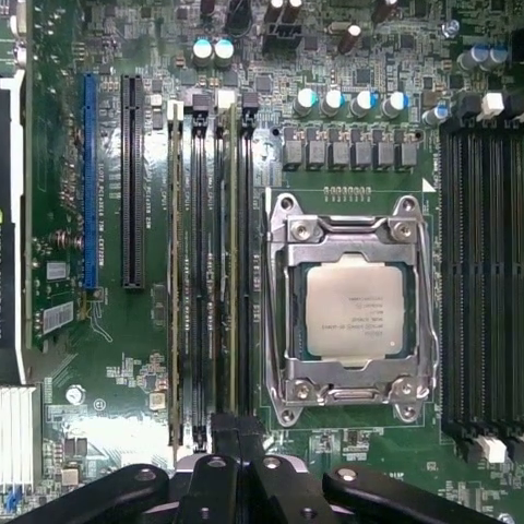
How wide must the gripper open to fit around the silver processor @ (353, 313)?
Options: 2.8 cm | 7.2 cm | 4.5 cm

4.5 cm

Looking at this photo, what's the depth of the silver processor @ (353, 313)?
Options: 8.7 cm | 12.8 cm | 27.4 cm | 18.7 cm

18.7 cm

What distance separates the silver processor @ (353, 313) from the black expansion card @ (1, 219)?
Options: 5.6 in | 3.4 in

5.6 in

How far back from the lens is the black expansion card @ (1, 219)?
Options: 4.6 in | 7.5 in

4.6 in

